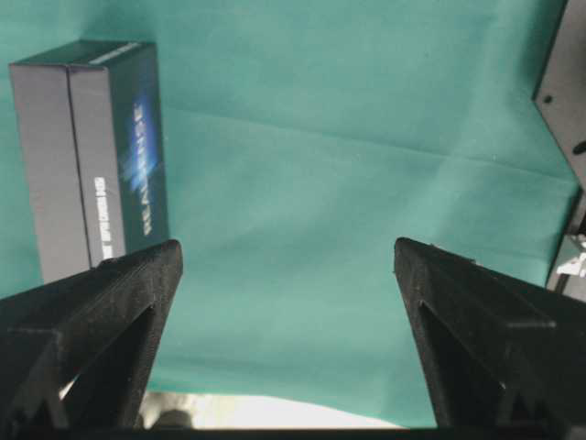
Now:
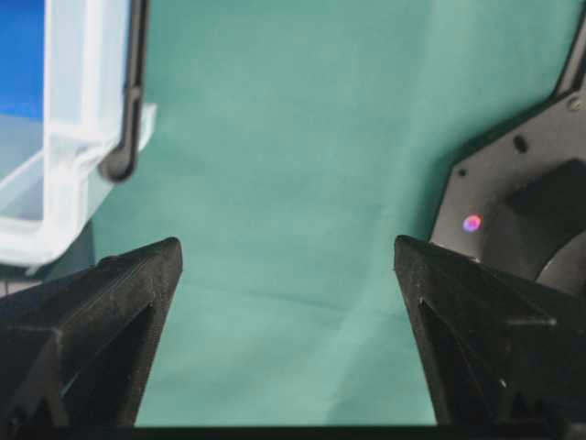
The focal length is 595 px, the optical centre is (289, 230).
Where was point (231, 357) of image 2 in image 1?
[311, 212]
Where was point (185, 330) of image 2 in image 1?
[260, 180]
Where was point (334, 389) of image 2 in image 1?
hidden
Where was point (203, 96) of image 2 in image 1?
out of view
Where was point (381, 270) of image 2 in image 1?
[487, 101]
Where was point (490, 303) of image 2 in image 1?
on the gripper
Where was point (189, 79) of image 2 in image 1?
out of view
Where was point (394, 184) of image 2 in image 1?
out of view
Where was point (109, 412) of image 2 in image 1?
on the gripper
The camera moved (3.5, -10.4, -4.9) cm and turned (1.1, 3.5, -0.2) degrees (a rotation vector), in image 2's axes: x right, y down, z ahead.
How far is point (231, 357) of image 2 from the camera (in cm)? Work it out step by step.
In image 1: (311, 212)
Lens distortion: small
Corrected for the turn = (311, 212) rotated by (-1.1, -3.5, 0.2) degrees = (275, 223)
Shift in y = 223 − 357 = -134 px
Pixels from centre = 223 − 230 = -7 px
Depth = (focal length × move down − pixels from centre × move ahead) / shift = (595 × (-10.4) − (-7) × (-4.9)) / (-134) = (-6188 − 34.3) / (-134) = -6222.3 / (-134) = 46.4 cm
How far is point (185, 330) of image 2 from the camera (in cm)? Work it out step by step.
In image 1: (260, 180)
Lens distortion: small
Corrected for the turn = (260, 180) rotated by (-1.1, -3.5, 0.2) degrees = (224, 191)
Shift in y = 191 − 330 = -139 px
Pixels from centre = 191 − 230 = -39 px
Depth = (focal length × move down − pixels from centre × move ahead) / shift = (595 × (-10.4) − (-39) × (-4.9)) / (-139) = (-6188 − 191.1) / (-139) = -6379.1 / (-139) = 45.9 cm
